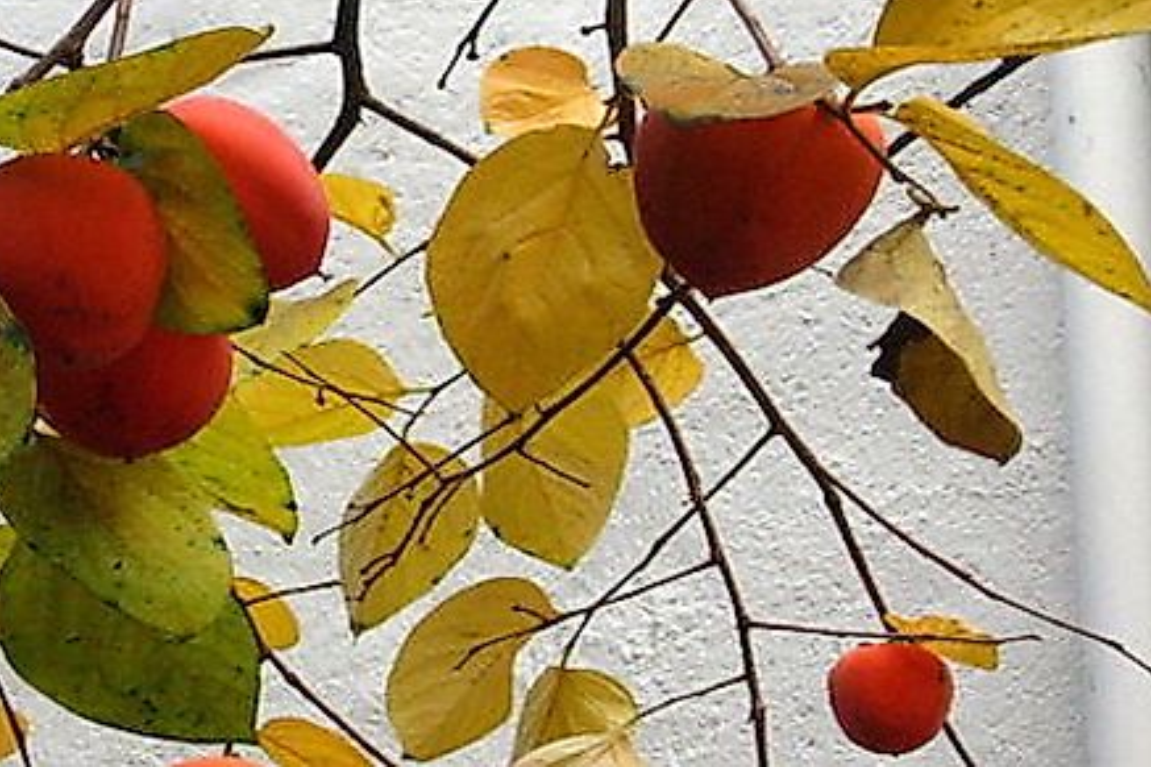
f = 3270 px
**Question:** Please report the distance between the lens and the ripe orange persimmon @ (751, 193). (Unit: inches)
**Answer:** 35.0 inches.

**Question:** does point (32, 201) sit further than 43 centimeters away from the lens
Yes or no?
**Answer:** Yes.

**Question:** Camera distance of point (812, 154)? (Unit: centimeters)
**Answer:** 89.0 centimeters.

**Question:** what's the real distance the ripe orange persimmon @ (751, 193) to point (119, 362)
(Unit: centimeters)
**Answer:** 18.4 centimeters.

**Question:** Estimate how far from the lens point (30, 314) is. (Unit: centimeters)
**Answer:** 89.4 centimeters.

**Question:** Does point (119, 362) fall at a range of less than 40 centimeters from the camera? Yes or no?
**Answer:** No.

